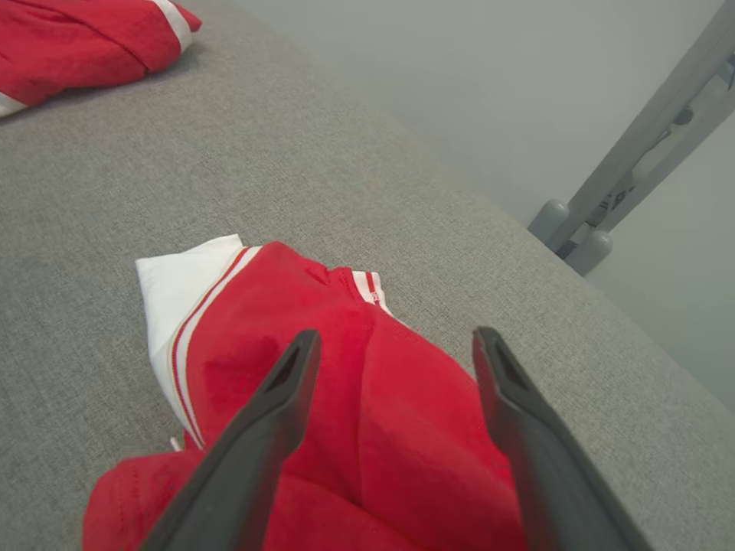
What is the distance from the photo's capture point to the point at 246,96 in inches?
13.08

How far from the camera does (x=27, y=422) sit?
0.171 metres

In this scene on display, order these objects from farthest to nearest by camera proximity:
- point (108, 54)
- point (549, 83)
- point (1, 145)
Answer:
point (549, 83)
point (108, 54)
point (1, 145)

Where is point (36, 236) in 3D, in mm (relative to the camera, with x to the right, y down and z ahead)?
(-187, -22, 223)

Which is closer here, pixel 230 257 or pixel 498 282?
pixel 230 257

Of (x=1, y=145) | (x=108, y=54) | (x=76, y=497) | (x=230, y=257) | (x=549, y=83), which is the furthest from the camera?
(x=549, y=83)

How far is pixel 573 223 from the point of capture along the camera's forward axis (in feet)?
1.776

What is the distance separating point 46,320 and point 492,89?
1.830 feet

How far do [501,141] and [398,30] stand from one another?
0.243 m

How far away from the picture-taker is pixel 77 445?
168 millimetres

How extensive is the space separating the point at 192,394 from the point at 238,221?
0.430 ft

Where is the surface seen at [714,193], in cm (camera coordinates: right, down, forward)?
(38.4, -9.2, 39.2)

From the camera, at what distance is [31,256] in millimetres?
216

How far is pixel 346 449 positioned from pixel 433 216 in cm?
20.8

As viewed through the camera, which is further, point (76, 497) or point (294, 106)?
point (294, 106)

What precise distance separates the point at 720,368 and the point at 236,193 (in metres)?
0.617

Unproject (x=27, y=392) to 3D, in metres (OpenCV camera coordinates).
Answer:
(-0.159, 0.055, 0.178)

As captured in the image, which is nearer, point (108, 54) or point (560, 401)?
point (560, 401)

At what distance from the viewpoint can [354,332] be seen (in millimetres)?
145

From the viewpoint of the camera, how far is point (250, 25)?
41.9 cm

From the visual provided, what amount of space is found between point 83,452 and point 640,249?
1.951 ft

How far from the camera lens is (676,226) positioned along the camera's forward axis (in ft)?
1.433

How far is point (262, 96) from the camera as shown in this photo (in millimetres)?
338
